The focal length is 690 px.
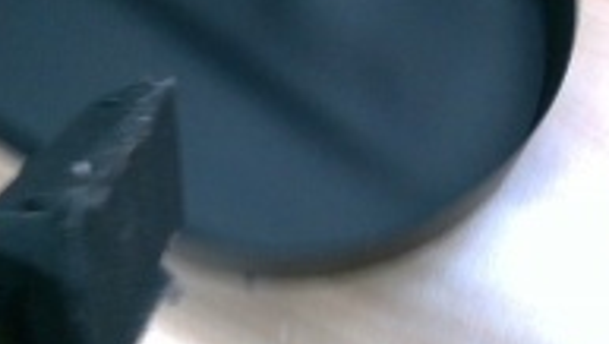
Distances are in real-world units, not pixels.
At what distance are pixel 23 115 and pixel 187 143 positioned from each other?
48 mm

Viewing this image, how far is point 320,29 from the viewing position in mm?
203

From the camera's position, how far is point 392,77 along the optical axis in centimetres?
19.5

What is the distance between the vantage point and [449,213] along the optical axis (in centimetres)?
15.9

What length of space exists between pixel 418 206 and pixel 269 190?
0.130 ft

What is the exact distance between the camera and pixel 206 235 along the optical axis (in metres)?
0.18

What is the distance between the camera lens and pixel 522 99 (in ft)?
0.63

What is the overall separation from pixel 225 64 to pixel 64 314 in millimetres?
136

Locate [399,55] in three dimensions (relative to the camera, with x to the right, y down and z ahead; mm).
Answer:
(28, -34, 198)

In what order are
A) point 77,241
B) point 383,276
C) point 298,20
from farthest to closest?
point 298,20 → point 383,276 → point 77,241

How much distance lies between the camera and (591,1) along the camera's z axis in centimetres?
20.5

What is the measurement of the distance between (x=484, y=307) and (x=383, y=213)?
3.5 centimetres

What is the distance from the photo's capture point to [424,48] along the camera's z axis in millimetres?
198

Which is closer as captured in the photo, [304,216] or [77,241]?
[77,241]

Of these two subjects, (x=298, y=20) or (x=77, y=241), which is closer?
(x=77, y=241)

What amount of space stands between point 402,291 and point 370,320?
0.01 m

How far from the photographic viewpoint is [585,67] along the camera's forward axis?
7.72 inches

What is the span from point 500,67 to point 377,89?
0.121 feet

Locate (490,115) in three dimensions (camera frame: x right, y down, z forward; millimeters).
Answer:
(52, -16, 189)

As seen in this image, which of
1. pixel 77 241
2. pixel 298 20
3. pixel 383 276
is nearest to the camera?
pixel 77 241

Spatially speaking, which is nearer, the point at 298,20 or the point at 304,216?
the point at 304,216

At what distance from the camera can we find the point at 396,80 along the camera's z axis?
195 mm

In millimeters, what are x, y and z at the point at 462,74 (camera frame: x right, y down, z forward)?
(46, -28, 194)
